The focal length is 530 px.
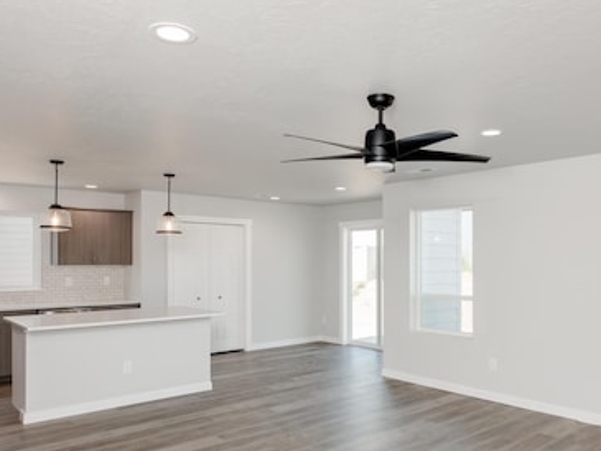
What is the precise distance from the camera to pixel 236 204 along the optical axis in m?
8.53

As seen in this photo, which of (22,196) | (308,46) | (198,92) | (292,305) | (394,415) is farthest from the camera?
(292,305)

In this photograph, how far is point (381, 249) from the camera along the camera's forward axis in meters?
8.62

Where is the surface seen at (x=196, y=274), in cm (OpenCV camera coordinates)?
(-151, 75, 812)

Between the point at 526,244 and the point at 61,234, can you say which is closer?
the point at 526,244

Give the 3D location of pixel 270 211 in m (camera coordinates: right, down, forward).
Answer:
(-0.46, -0.21, 8.89)

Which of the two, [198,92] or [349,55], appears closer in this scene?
[349,55]

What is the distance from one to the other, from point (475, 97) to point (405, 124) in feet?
2.20

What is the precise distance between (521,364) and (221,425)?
9.64 ft

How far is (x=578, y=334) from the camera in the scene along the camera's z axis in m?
4.59

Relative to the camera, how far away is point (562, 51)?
2416 millimetres

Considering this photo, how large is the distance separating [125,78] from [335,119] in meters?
1.30

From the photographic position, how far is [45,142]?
15.1 ft

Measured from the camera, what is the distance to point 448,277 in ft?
19.5

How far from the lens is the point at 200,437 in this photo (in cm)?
440

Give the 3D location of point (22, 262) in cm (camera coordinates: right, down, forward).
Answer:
(-354, 51, 729)

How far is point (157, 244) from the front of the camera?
305 inches

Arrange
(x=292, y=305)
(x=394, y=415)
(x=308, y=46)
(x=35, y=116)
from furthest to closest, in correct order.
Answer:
(x=292, y=305), (x=394, y=415), (x=35, y=116), (x=308, y=46)

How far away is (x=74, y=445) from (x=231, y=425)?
122 centimetres

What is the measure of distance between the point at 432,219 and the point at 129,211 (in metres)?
4.28

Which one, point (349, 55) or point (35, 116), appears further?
point (35, 116)

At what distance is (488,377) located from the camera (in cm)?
531

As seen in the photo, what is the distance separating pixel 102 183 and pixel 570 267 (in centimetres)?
549
